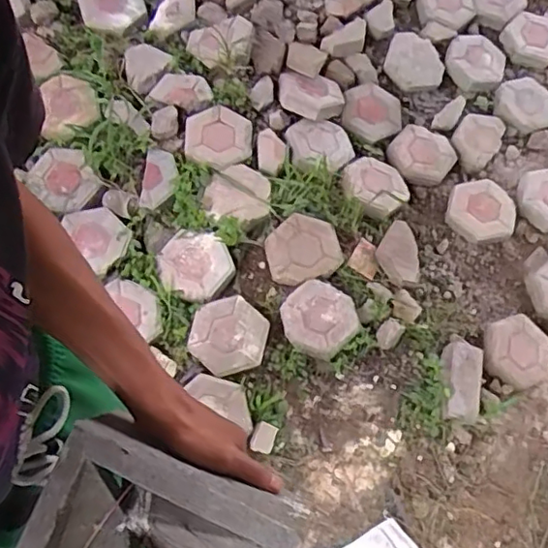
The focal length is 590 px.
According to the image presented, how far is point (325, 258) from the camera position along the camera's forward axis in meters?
1.581

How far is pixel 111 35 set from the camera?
175.0 cm

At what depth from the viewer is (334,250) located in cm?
159.4

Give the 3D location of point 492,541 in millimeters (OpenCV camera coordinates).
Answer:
(545, 668, 1462)

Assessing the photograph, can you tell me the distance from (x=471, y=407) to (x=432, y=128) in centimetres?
85.6

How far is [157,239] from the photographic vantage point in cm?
158.5

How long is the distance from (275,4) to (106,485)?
167.1 centimetres

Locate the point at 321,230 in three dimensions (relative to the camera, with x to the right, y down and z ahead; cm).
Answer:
(13.1, -11.7, 159.8)

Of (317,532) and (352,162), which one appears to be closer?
(317,532)

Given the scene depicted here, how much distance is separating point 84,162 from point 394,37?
3.471ft

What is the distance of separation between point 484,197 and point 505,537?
0.928m

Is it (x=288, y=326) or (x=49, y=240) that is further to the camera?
(x=288, y=326)

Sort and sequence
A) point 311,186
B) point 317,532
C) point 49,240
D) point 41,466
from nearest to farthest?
1. point 49,240
2. point 41,466
3. point 317,532
4. point 311,186

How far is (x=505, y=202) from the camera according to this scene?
1.728 meters

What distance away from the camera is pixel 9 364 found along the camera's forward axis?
0.408 meters

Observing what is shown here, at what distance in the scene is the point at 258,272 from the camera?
5.193ft

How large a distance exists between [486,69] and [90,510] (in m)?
1.853

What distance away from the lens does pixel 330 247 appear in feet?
5.219

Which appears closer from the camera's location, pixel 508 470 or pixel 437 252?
pixel 508 470

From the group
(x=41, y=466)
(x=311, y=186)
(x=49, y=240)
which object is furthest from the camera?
(x=311, y=186)

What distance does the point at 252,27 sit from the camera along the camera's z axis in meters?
1.733

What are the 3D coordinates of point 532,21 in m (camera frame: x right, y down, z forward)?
(0.861, -0.841, 1.956)

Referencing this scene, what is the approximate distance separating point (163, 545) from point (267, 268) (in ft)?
3.698
